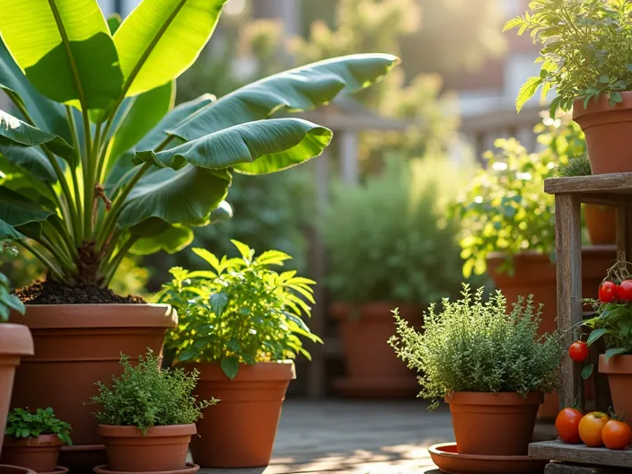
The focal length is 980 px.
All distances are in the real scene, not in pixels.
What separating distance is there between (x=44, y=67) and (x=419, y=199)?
334cm

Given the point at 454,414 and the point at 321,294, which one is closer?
the point at 454,414

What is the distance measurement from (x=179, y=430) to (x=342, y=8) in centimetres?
991

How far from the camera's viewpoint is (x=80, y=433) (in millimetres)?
3186

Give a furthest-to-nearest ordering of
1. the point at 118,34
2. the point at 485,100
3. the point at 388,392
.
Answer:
the point at 485,100
the point at 388,392
the point at 118,34

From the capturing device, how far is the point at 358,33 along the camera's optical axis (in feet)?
38.4

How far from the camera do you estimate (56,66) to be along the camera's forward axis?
3.31m

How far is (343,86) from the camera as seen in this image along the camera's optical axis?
369cm

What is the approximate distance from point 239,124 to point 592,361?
1.42 metres

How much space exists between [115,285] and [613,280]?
2.78m

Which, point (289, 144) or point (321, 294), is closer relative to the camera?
point (289, 144)

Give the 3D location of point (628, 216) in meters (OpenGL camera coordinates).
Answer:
(1.14, 0.07, -3.60)

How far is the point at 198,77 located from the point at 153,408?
435cm

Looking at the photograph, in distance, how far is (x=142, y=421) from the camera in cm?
285

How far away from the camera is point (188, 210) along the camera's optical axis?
3359 millimetres

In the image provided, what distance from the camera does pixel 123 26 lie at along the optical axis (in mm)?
3406

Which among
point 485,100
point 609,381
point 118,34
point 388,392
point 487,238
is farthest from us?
point 485,100

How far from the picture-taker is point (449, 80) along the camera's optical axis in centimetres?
2412

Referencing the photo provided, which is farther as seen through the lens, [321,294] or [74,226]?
[321,294]

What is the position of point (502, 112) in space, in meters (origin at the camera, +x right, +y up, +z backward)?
(1.16, 0.78, -6.14)

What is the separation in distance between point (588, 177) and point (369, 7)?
30.1 feet

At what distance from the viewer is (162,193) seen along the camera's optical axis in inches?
135

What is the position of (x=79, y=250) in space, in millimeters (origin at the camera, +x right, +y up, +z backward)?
(-844, -50, -3457)
